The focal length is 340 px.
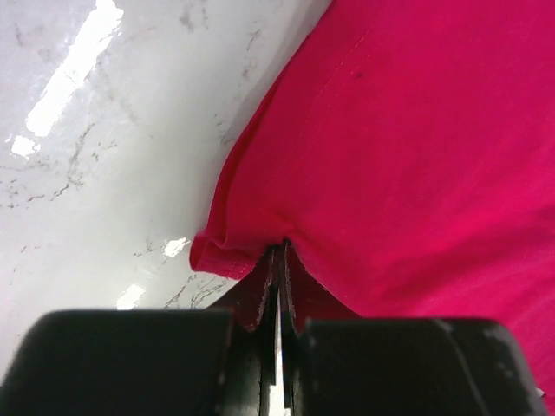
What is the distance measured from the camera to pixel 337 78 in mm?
122

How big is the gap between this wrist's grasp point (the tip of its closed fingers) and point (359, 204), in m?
0.04

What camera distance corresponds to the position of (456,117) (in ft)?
0.47

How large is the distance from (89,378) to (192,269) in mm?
120

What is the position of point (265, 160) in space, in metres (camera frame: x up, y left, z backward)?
(0.019, 0.006, -0.130)

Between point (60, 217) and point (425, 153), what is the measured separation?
148mm

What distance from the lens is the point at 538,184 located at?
175 mm

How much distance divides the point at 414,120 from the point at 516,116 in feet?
0.18

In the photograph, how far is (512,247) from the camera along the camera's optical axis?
185 millimetres

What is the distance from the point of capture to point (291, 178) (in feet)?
0.45

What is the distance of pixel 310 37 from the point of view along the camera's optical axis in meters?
0.11

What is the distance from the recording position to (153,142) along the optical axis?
118 mm

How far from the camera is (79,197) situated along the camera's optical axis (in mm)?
120

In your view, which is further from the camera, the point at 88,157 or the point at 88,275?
the point at 88,275

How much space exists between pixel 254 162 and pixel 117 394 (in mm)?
106

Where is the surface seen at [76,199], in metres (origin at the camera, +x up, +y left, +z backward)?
(0.003, 0.073, -0.120)

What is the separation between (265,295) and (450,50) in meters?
0.12

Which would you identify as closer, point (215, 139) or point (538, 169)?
point (215, 139)

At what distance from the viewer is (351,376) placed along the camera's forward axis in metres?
0.03

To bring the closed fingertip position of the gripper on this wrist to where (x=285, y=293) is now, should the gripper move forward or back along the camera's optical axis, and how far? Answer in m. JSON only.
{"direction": "back", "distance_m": 0.059}

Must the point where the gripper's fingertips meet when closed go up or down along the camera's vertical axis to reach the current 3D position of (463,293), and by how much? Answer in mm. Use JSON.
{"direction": "down", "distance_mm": 29}

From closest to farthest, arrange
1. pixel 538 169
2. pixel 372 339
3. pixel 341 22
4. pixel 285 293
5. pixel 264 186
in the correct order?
pixel 372 339
pixel 285 293
pixel 341 22
pixel 264 186
pixel 538 169

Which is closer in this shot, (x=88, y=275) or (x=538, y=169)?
(x=88, y=275)

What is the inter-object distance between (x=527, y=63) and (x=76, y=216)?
190 millimetres

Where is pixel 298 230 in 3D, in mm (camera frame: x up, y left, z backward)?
(-9, -7, -150)

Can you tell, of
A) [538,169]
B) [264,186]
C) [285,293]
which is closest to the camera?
[285,293]

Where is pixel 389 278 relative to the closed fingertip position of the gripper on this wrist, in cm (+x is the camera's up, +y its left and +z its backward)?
(-1.8, -5.8, -2.9)
